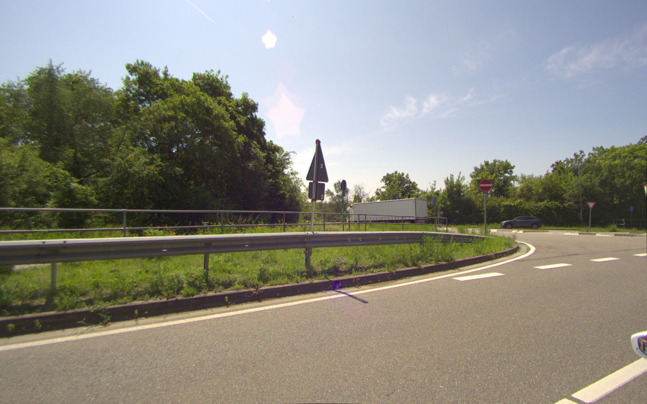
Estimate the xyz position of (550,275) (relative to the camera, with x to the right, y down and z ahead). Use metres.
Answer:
(4.87, 1.48, 7.19)

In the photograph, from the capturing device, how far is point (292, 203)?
29.4m

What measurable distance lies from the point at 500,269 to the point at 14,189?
1945 cm

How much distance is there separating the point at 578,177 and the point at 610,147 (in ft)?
39.5

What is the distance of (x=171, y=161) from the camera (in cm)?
1830

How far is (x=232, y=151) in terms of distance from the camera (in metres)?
23.6

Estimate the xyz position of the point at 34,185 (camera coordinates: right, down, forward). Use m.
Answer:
(-12.25, -0.76, 13.94)

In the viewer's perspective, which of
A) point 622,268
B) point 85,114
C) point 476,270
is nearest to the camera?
point 476,270

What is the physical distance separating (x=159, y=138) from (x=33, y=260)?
17055 millimetres

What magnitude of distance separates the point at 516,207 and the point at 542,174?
549cm

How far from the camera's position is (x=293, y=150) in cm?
2997

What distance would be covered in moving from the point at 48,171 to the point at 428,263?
18190 mm

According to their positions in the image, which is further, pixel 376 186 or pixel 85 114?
pixel 376 186

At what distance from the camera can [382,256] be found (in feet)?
24.1

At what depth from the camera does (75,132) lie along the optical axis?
17912 millimetres

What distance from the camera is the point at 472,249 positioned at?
380 inches

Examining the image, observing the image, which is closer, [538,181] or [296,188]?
[296,188]

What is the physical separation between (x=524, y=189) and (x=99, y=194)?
49668 millimetres

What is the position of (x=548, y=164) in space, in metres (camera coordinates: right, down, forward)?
(34.26, -5.95, 51.21)

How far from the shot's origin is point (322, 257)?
7127mm

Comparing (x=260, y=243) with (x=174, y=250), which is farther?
(x=260, y=243)

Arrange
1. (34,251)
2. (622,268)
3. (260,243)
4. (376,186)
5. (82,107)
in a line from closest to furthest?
1. (34,251)
2. (260,243)
3. (622,268)
4. (82,107)
5. (376,186)

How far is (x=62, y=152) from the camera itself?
16.5m
